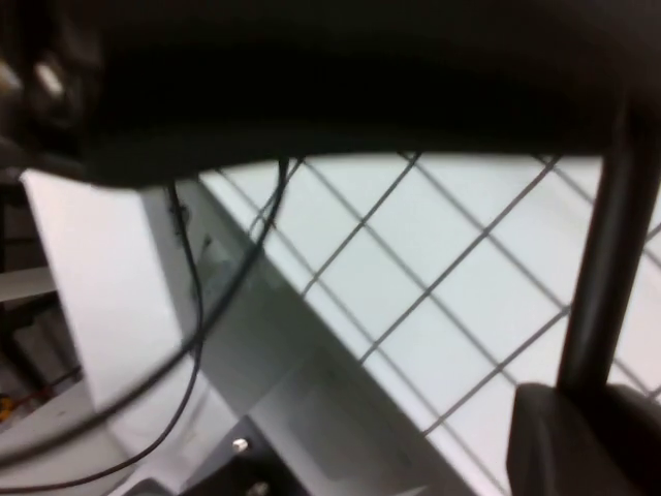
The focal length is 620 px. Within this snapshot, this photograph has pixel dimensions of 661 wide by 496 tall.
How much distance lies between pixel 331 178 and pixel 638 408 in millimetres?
232

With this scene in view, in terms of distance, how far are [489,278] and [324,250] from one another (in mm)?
87

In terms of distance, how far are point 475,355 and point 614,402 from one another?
19.0cm

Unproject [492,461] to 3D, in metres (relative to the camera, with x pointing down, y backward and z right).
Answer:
(0.092, -0.290, 0.075)

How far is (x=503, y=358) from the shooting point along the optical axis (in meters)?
0.286

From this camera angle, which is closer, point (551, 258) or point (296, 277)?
point (551, 258)

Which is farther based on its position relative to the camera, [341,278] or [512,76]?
[341,278]

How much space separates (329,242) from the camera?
1.063 feet

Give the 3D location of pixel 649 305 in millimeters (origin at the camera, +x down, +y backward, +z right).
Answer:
(18, -256, 129)

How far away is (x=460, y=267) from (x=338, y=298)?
2.69 inches

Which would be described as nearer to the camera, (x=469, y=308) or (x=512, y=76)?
(x=512, y=76)

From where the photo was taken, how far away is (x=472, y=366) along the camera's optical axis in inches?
11.49

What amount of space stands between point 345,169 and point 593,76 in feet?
0.818

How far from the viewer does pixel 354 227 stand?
0.316m

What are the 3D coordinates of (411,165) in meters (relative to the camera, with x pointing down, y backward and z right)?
(-0.045, -0.297, 0.039)

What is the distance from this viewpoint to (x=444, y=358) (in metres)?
0.297

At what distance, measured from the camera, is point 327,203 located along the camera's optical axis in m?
0.322

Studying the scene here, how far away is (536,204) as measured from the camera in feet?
0.879

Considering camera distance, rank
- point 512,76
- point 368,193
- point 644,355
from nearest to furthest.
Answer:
point 512,76, point 644,355, point 368,193

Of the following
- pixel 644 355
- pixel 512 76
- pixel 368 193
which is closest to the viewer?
pixel 512 76

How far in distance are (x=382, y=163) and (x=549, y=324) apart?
107 millimetres

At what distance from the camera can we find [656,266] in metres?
0.252

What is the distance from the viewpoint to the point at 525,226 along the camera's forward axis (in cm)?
27.2
